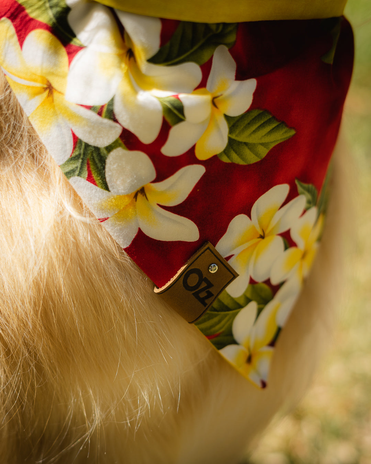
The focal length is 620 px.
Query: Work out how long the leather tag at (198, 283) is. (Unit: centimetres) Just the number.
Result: 3.0
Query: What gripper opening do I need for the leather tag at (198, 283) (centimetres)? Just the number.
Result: 2.0
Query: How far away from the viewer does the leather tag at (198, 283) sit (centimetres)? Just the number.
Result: 26.4
